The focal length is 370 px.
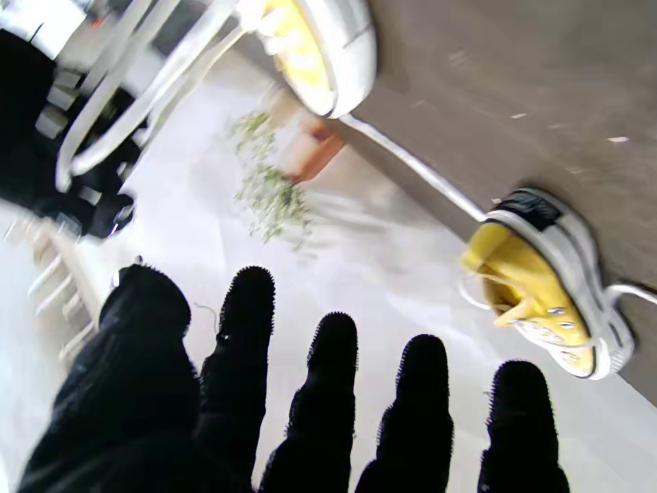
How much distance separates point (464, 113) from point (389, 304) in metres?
0.319

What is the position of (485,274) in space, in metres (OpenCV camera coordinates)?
(0.100, 0.019, 0.245)

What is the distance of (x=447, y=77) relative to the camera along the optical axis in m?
0.221

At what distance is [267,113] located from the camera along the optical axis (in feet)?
2.174

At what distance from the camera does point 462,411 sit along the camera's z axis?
1.466 feet

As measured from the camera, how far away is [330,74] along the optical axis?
0.264m

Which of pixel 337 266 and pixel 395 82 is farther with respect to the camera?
pixel 337 266

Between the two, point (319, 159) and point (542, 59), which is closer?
point (542, 59)

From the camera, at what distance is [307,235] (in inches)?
22.96

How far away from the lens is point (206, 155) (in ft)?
2.249

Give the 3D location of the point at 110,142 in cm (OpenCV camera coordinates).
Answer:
(-12.5, -6.0, 20.9)

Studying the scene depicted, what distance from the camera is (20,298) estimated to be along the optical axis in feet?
2.344

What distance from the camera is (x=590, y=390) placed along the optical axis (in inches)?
16.21

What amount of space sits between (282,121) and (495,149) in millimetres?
468

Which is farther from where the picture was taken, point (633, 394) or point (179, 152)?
point (179, 152)

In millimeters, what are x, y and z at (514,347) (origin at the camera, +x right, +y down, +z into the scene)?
(218, 120, 448)

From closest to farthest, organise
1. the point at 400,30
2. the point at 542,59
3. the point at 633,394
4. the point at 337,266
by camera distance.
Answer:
the point at 542,59 → the point at 400,30 → the point at 633,394 → the point at 337,266

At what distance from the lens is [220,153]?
2.221ft

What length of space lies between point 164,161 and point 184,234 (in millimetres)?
161

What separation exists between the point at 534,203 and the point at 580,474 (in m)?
0.341

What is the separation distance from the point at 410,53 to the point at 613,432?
1.403 ft

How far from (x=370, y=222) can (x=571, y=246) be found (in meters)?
0.340

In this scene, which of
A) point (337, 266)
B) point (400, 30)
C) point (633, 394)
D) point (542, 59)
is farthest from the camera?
point (337, 266)
